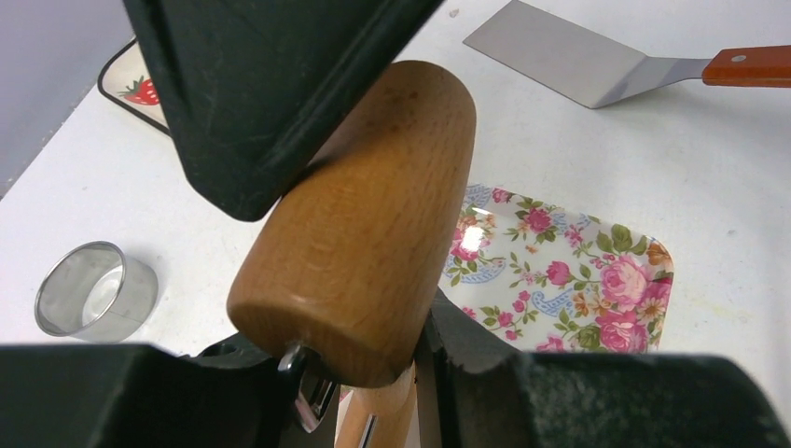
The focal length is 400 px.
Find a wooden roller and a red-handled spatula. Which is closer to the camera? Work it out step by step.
Wooden roller: pixel (333, 288), depth: about 6.0 cm
Red-handled spatula: pixel (586, 65), depth: about 32.5 cm
Compare the depths: 6.0 < 32.5
Closer to the camera: wooden roller
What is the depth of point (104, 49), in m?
0.496
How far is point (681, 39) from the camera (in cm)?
31.8
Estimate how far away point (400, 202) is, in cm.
6.9
